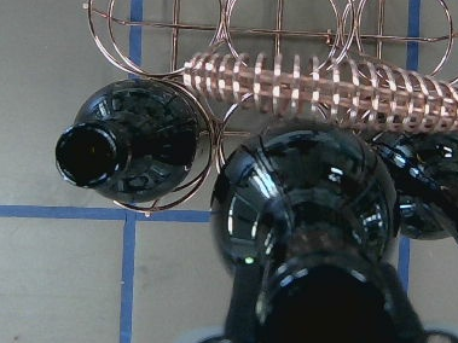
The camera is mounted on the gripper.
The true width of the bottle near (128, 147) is 73 mm.
